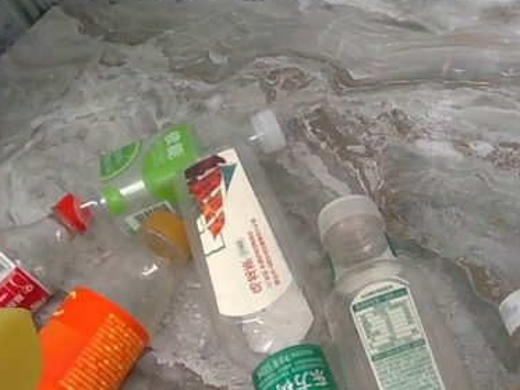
To slide the green-labelled bottle @ (152,170) horizontally in the image until it touches the white-capped bottle @ (389,325), which way does the green-labelled bottle @ (152,170) move, left or right?
Right

Interpolating halfway from the white-labelled bottle @ (246,256) toward the white-capped bottle @ (389,325), is the new point to the left or right of where you started?
Right

From the camera's view, to catch the white-labelled bottle @ (246,256) before it topples sideways into the green-labelled bottle @ (152,170), put the support on its left or right side?
Left

A rangefinder aimed at the white-capped bottle @ (389,325) accidentally measured the green-labelled bottle @ (152,170) instead. Is the resulting reading for the white-capped bottle @ (389,325) too low or too high?
Too high

